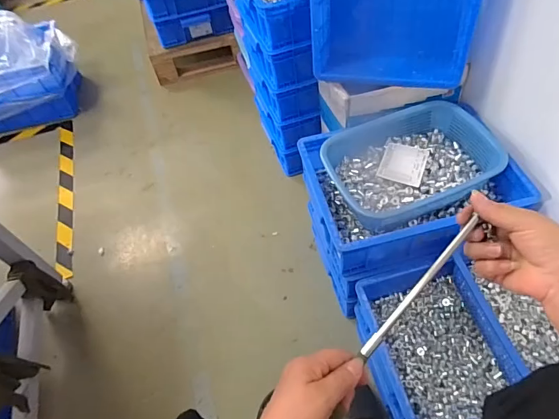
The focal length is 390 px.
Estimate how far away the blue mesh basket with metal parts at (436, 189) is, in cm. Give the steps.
Edges: (338, 192), (491, 132)
Physical size ≈ 34.9 cm
Apparent size = √((491 − 338)² + (192 − 132)²) = 164 px
Depth = focal length × physical size ÷ apparent size = 390 × 34.9 ÷ 164 = 83.0 cm
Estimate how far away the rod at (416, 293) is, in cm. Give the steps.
Edges: (477, 215), (361, 358)
Physical size ≈ 18.8 cm
Apparent size = √((477 − 361)² + (358 − 215)²) = 184 px
Depth = focal length × physical size ÷ apparent size = 390 × 18.8 ÷ 184 = 39.8 cm
